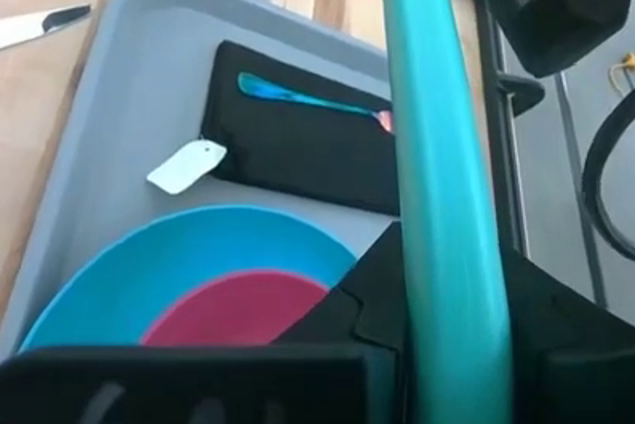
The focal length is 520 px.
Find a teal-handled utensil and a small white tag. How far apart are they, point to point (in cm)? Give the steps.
Teal-handled utensil: at (258, 88), depth: about 42.7 cm
Small white tag: at (197, 157), depth: about 36.9 cm
Difference across the image: about 6.3 cm
Depth difference = 42.7 - 36.9 = 5.8 cm
Straight-line distance = sqrt(difference across the image^2 + depth difference^2) = sqrt(6.3^2 + 5.8^2) = 8.6 cm
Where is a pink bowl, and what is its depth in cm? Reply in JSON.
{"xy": [240, 309], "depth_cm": 30.4}
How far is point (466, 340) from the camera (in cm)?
6.2
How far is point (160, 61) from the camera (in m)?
0.40
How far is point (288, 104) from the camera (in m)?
0.44
